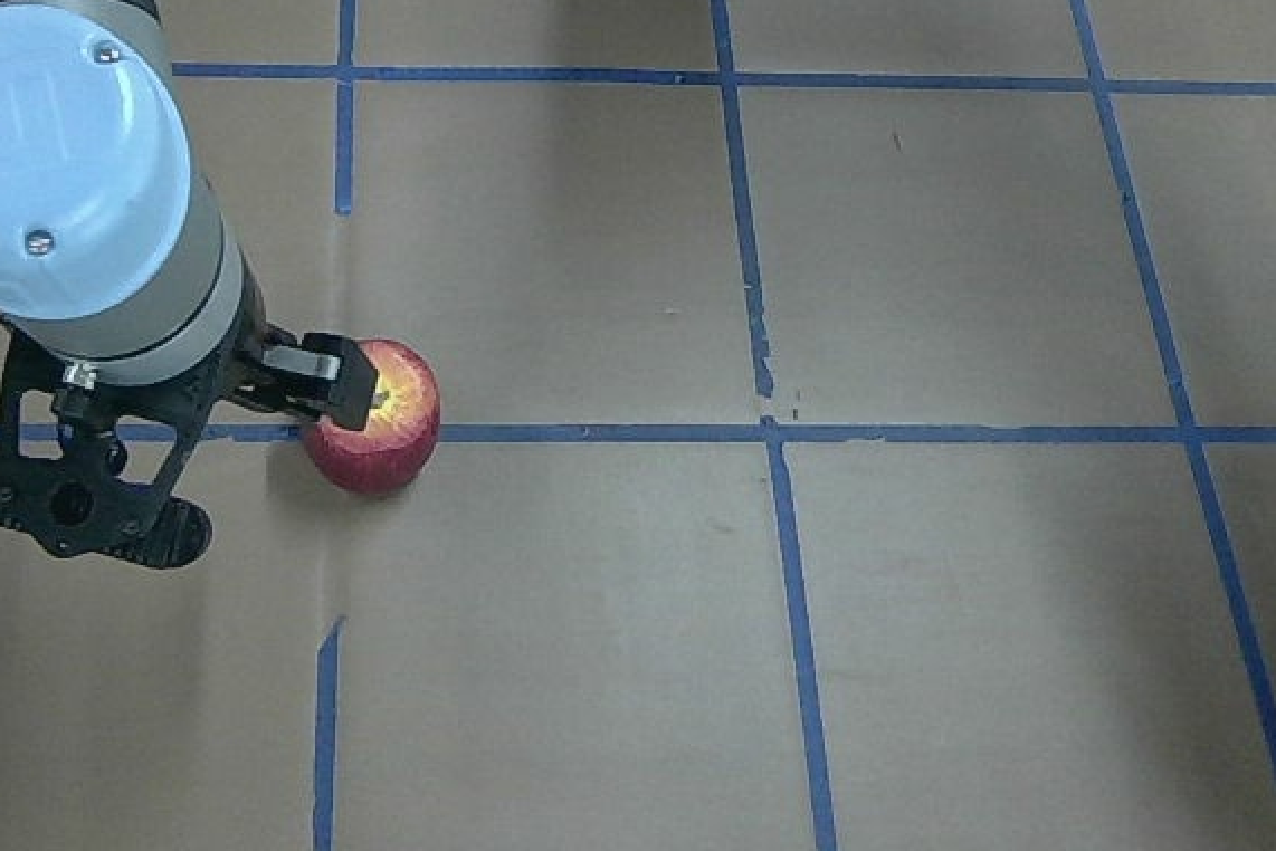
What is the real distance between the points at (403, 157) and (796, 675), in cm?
37.0
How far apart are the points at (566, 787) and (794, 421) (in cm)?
23.6
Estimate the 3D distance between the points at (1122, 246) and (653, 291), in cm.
29.0
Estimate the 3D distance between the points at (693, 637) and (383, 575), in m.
0.16
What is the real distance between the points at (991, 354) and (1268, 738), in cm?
23.8
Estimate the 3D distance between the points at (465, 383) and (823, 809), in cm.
28.4
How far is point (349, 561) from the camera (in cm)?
81.8
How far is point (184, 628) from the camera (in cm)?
79.7
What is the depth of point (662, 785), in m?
0.77
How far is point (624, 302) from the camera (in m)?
0.90
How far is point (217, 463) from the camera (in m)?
0.84
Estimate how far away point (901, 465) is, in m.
0.86
